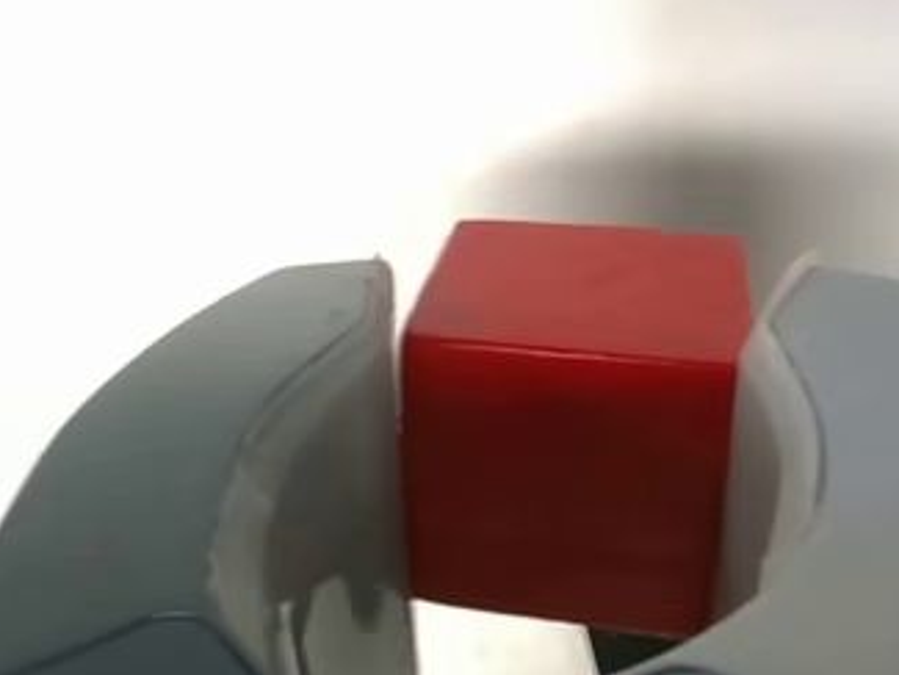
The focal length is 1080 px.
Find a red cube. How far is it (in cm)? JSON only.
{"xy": [576, 424], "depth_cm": 11.5}
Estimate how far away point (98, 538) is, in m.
0.082
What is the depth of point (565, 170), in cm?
24.3
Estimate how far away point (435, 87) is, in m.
0.240
